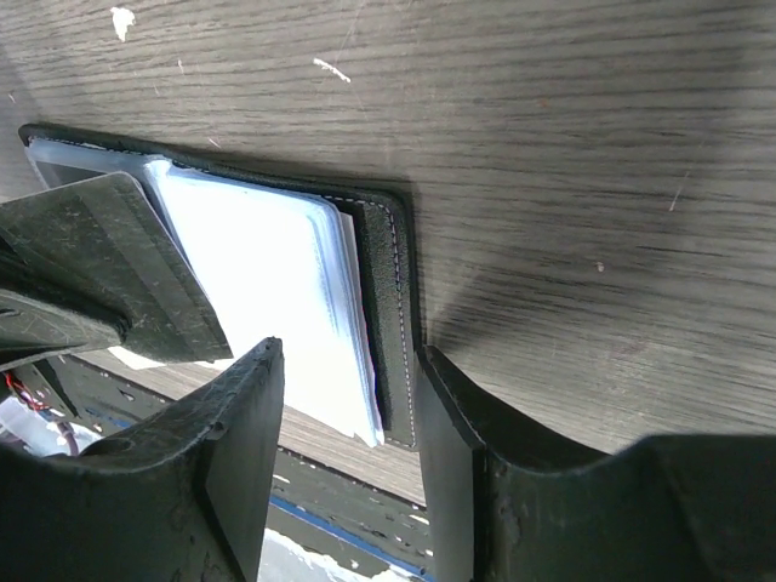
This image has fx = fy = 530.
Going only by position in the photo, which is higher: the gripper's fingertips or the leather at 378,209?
the leather at 378,209
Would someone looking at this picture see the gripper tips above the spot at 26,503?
yes
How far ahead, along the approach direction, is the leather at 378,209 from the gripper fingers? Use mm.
13 mm
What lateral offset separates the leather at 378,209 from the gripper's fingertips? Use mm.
right by 8 mm
